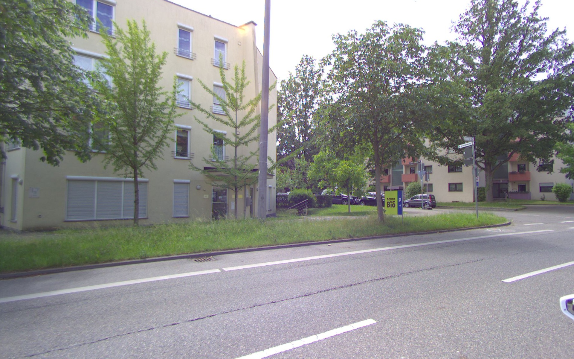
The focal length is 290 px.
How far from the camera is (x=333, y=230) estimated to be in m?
10.2

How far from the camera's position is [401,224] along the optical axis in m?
11.6

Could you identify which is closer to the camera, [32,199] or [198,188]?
[32,199]

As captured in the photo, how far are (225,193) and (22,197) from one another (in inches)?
380

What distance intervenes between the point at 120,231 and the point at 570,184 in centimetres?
5622

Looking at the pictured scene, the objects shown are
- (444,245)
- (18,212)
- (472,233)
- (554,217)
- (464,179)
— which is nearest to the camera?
(444,245)

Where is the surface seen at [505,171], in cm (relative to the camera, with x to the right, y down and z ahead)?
(3127, -137, 4246)

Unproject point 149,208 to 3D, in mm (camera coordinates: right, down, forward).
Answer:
(-7631, 1406, 16030)

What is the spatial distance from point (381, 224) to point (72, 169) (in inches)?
565

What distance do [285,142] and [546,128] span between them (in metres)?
28.5

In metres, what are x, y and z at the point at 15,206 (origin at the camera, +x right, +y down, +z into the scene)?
(-12.34, 1.07, 13.28)

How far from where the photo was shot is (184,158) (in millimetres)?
17208

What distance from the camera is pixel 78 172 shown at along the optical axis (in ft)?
46.6

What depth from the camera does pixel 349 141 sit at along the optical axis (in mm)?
11858

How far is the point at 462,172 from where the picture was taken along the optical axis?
4198cm

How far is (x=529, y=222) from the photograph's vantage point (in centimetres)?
1456

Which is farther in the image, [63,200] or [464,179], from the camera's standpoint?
[464,179]

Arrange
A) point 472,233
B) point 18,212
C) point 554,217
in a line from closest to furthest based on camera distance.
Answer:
1. point 472,233
2. point 18,212
3. point 554,217

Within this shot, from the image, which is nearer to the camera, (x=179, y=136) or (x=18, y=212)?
(x=18, y=212)

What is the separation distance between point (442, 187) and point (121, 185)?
4269 centimetres

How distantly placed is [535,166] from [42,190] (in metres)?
52.8

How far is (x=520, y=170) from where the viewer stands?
135ft

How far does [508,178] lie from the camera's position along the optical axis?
4295cm
